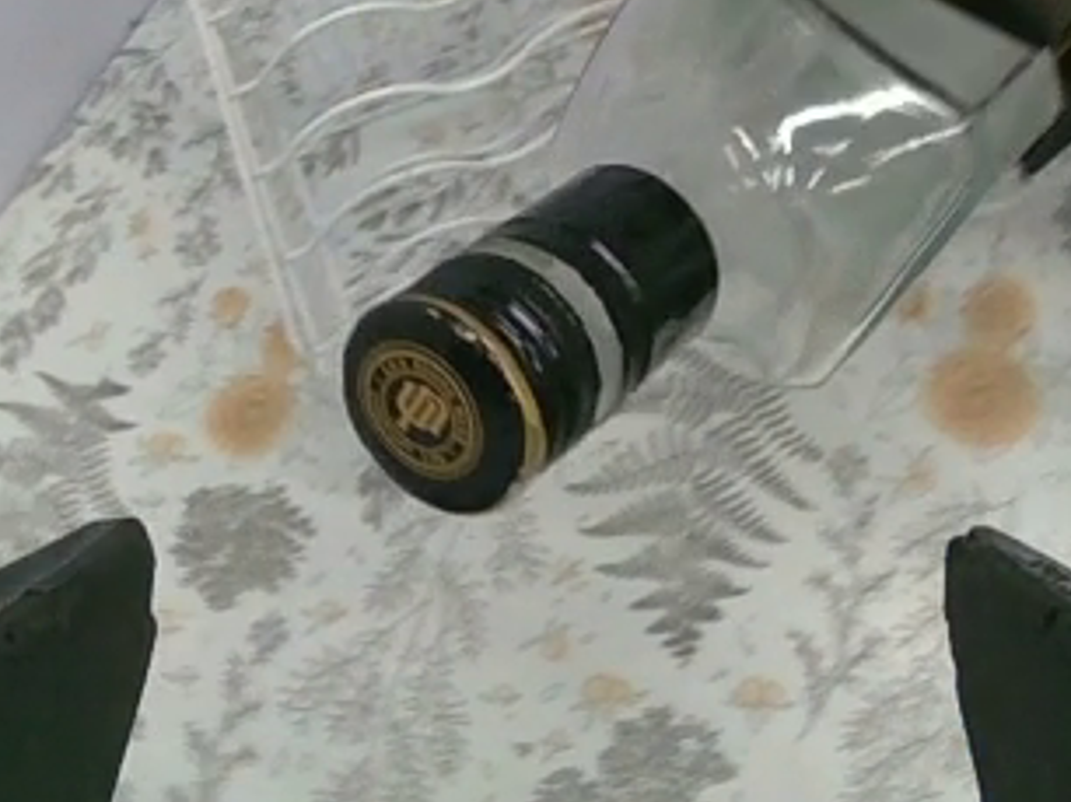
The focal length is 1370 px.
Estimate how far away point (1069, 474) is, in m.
0.54
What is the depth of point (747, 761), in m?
0.52
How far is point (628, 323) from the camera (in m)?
0.17
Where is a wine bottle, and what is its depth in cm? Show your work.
Pixel: (820, 75)
Opposite edges: (590, 63), (880, 316)
Apparent span = sqrt((880 - 590)**2 + (316 - 63)**2) = 385 px
Actual span ~ 6.2 cm
Depth = focal length * actual span / apparent span = 1370 * 6.2 / 385 = 22.1 cm
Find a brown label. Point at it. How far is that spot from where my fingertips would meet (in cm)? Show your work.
Where the fingertips would meet: pixel (540, 561), depth ~ 14.9 cm
Brown label: pixel (418, 404), depth ~ 16.3 cm
Forward = object depth - fingertip depth = 16.3 - 14.9 = 1.4 cm
Right of the fingertips ~ -1.5 cm
Down from the fingertips ~ -1.7 cm
Total distance = sqrt(forward**2 + right**2 + down**2) = sqrt(1.4**2 + (-1.5)**2 + (-1.7)**2) = 2.7 cm
